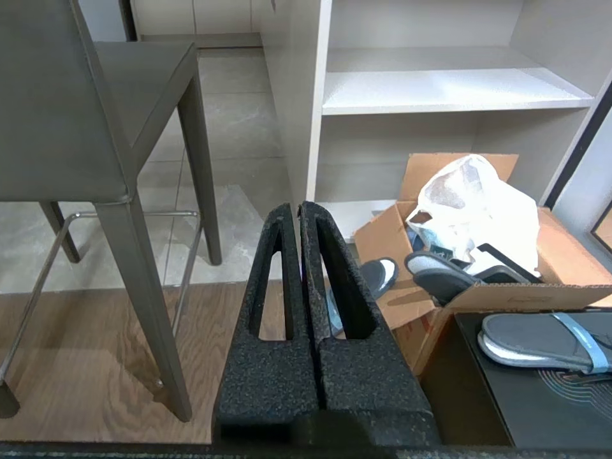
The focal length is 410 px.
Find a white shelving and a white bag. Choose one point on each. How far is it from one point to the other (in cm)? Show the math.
White shelving: pixel (452, 78), depth ~ 84.4 cm
White bag: pixel (483, 212), depth ~ 79.3 cm
Gap across the image ~ 28.2 cm
Depth gap = 84.4 - 79.3 = 5.1 cm
Distance = sqrt(gap across the image**2 + depth gap**2) = sqrt(28.2**2 + 5.1**2) = 28.7 cm
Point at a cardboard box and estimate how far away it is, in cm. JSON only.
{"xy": [562, 259], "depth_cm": 77.7}
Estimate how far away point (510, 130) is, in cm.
101.2
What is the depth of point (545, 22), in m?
0.885
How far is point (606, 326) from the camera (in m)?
0.603
